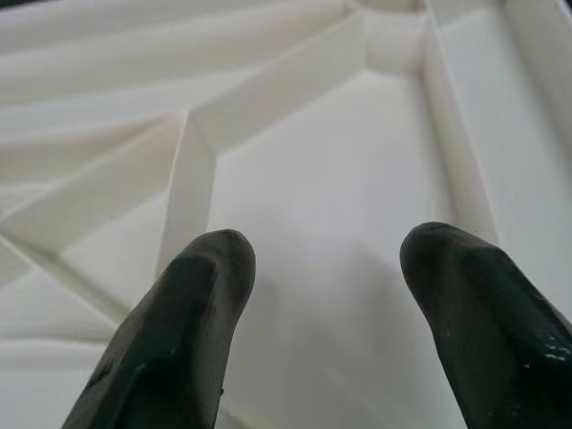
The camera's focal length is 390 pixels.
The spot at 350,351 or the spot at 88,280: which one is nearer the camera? The spot at 350,351.
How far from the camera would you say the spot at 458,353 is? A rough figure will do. Roughly 3in.
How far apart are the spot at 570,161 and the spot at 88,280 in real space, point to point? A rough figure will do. Roughly 7in.
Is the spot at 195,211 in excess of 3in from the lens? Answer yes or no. Yes.
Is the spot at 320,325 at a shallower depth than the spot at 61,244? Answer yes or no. Yes.
